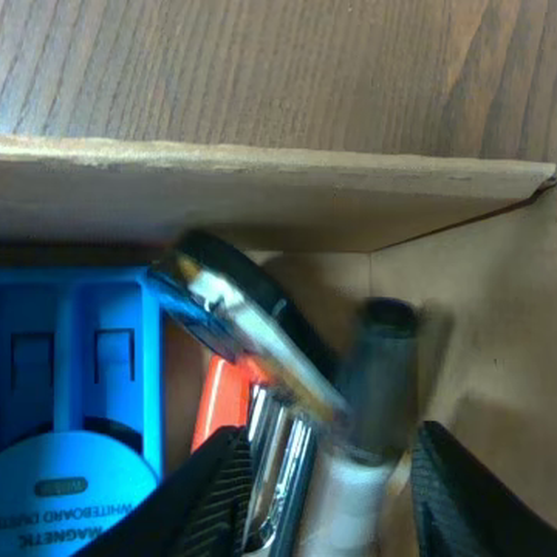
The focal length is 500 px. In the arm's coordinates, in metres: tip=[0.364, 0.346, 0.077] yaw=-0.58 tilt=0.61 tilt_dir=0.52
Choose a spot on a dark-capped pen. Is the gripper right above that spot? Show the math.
Dark-capped pen: pixel (370, 379)
Where the gripper would land: (265, 407)
Offset right in the picture ≈ 0.020 m
Offset up in the picture ≈ 0.012 m
Picture right, in the arm's axes = (cos(yaw), sin(yaw)) = (cos(-0.58), sin(-0.58)) = (0.836, -0.548)
Picture up, in the arm's axes = (-sin(yaw), cos(yaw)) = (0.548, 0.836)
Move = offset right * picture right + offset up * picture up = 0.020 * (0.836, -0.548) + 0.012 * (0.548, 0.836) = (0.023, -0.001) m
Goal = tip + move = (0.364, 0.346) + (0.023, -0.001) = (0.387, 0.345) m
Length of the move = sqrt(0.023^2 + (-0.001)^2) = 0.023 m
Lined up (within 0.02 m)? 0.023 >= 0.02, so no
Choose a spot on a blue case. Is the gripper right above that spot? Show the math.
Blue case: pixel (54, 418)
Where the gripper would land: (265, 407)
Offset right in the picture ≈ -0.059 m
Offset up in the picture ≈ 0.001 m
Picture right, in the arm's axes = (cos(yaw), sin(yaw)) = (cos(-0.58), sin(-0.58)) = (0.836, -0.548)
Picture up, in the arm's axes = (-sin(yaw), cos(yaw)) = (0.548, 0.836)
Move = offset right * picture right + offset up * picture up = -0.059 * (0.836, -0.548) + 0.001 * (0.548, 0.836) = (-0.049, 0.033) m
Goal = tip + move = (0.364, 0.346) + (-0.049, 0.033) = (0.315, 0.379) m
Length of the move = sqrt((-0.049)^2 + 0.033^2) = 0.059 m
Lined up (within 0.02 m)? 0.059 >= 0.02, so no
